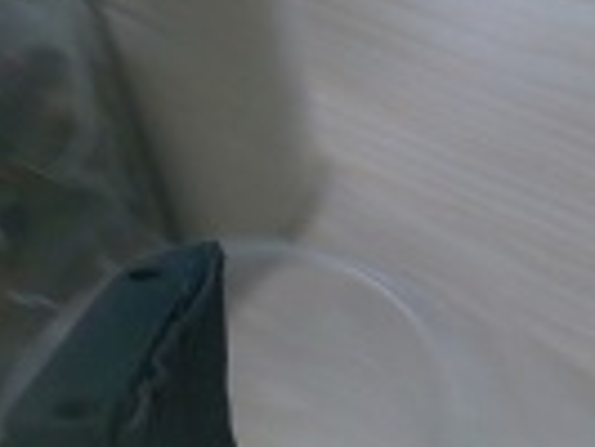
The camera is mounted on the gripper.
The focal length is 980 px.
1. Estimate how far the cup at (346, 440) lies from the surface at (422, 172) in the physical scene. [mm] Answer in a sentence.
The cup at (346, 440) lies at a distance from the surface at (422, 172) of about 95 millimeters.
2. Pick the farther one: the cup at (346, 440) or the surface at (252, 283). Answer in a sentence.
Between the cup at (346, 440) and the surface at (252, 283), the greater distance from the camera belongs to the surface at (252, 283).
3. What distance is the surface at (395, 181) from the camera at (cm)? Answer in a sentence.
The distance between the lens and the surface at (395, 181) is 30.3 centimeters.
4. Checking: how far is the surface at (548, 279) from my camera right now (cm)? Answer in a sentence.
The surface at (548, 279) appears at a camera distance of 26.8 centimeters.
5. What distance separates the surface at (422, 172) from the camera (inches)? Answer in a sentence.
In this image, the depth of the surface at (422, 172) is roughly 11.9 inches.
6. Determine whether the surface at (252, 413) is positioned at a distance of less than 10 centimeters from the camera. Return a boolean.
False
